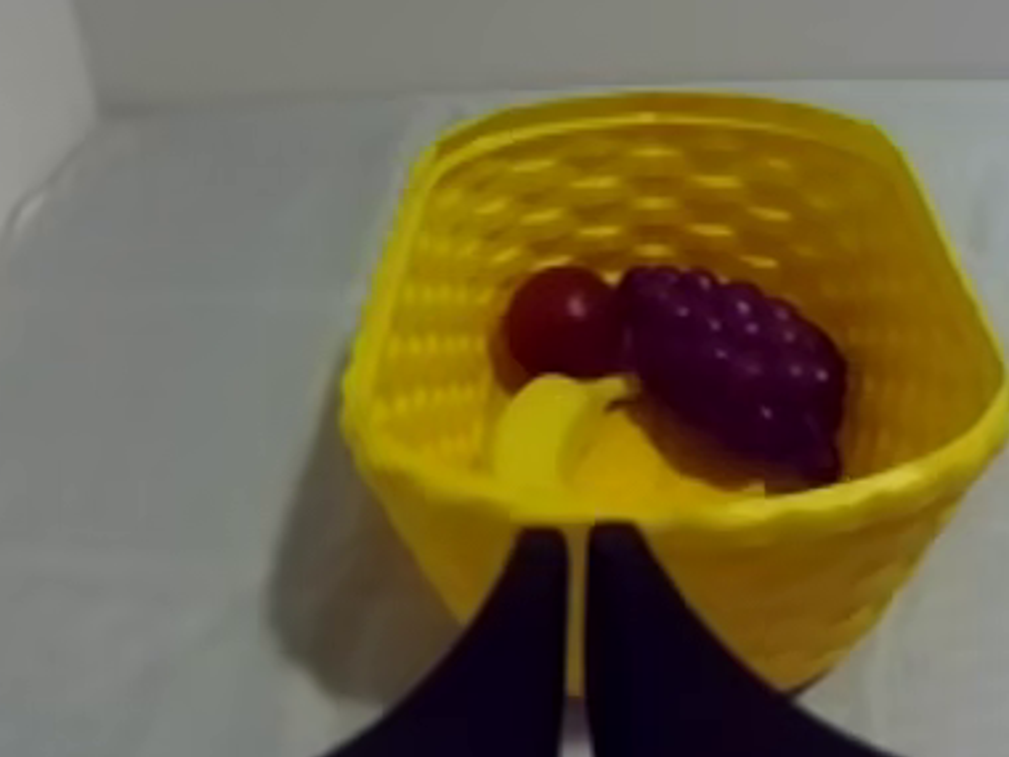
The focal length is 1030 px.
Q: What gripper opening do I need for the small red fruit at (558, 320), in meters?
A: 0.046
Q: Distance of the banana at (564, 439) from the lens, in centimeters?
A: 37.2
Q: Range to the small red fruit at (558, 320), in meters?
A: 0.407
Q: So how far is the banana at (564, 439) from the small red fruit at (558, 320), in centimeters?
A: 5.6
